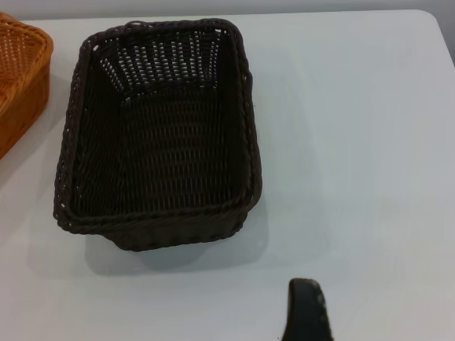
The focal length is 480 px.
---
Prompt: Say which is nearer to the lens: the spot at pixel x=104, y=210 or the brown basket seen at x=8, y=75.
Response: The spot at pixel x=104, y=210.

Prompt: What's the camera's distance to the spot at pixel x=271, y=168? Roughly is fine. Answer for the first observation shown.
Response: Approx. 56 centimeters.

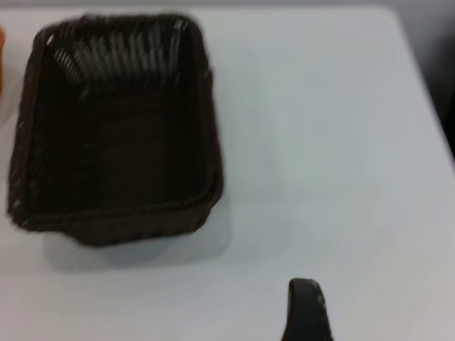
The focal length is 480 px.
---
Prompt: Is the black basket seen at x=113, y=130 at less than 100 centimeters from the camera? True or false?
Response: True.

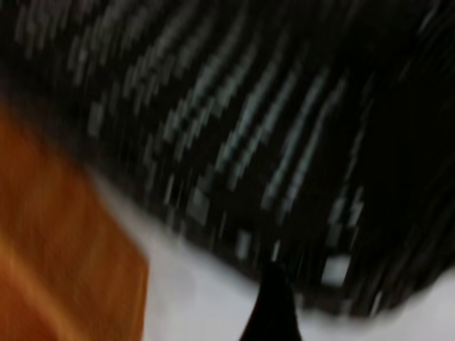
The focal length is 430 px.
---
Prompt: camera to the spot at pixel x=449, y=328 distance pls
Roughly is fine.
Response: Approx. 26 centimeters.

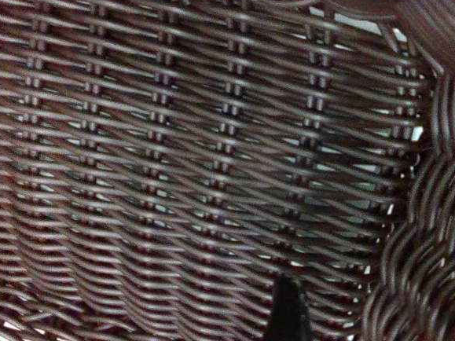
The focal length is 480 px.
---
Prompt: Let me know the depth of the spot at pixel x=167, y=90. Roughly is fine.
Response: Approx. 17 centimeters.

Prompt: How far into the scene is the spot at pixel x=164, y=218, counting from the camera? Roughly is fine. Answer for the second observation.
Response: Approx. 43 centimeters.

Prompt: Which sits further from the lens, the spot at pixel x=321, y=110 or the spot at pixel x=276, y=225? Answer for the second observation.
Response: The spot at pixel x=321, y=110.

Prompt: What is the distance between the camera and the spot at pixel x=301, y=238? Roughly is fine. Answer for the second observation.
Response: Approx. 51 centimeters.

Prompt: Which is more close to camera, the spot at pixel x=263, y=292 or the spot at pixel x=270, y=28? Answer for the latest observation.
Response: The spot at pixel x=270, y=28.

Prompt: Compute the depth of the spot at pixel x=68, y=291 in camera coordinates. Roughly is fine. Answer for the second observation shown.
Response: Approx. 47 centimeters.

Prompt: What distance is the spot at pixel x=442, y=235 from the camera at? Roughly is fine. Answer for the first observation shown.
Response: Approx. 51 centimeters.

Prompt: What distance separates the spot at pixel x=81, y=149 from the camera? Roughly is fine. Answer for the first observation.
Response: Approx. 49 centimeters.

